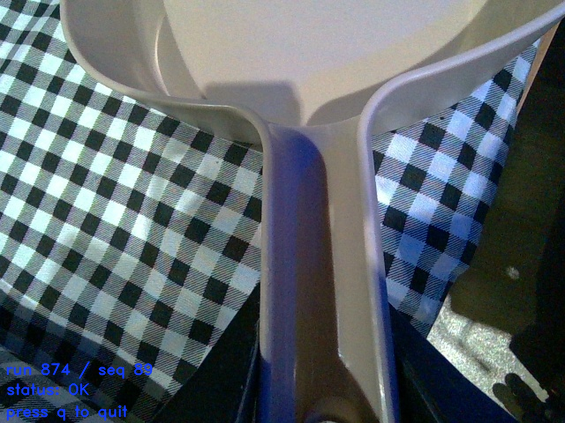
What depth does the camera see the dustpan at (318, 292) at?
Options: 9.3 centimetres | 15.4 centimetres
9.3 centimetres
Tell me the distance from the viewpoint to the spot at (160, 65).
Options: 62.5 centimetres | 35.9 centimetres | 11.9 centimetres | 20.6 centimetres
20.6 centimetres
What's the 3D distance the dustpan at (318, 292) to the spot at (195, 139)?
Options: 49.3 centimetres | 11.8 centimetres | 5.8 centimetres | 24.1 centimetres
11.8 centimetres
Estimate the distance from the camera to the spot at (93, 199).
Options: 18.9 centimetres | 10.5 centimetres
18.9 centimetres
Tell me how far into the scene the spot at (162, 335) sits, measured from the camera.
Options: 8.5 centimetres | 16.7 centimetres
16.7 centimetres
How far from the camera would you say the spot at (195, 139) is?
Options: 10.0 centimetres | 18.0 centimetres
18.0 centimetres
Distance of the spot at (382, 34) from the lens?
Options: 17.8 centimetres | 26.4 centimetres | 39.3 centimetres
17.8 centimetres
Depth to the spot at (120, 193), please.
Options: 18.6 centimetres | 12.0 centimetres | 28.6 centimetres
18.6 centimetres
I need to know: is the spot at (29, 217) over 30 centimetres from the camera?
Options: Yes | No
No
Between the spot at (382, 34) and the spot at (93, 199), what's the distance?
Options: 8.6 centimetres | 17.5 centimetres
17.5 centimetres
